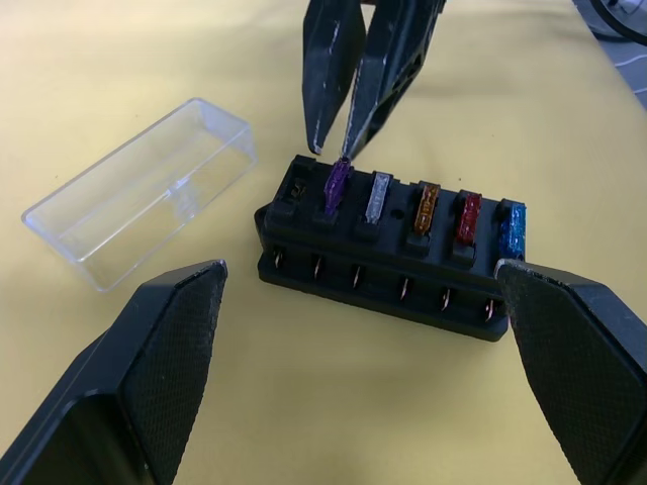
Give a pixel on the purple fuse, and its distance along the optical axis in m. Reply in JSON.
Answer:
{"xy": [336, 186], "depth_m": 0.141}

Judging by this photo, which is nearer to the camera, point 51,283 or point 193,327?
point 193,327

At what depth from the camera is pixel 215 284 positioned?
97mm

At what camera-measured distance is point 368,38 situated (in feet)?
0.397

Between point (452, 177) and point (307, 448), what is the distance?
0.133m

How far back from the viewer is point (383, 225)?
5.57 inches

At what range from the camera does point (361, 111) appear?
123 millimetres

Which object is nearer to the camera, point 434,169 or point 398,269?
point 398,269

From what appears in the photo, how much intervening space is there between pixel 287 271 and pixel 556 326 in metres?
0.097

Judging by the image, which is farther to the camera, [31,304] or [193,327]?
[31,304]

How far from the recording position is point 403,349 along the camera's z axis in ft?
0.465

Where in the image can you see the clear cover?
(142,206)

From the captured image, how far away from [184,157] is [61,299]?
0.082 m

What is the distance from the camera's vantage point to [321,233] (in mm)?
139

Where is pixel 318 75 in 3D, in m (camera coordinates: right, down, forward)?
(-0.002, -0.052, 0.127)

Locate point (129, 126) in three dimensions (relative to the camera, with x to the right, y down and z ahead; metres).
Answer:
(-0.099, -0.057, 0.201)

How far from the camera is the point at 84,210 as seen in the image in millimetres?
168

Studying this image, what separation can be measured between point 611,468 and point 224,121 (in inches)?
7.43

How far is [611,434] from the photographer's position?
62 millimetres
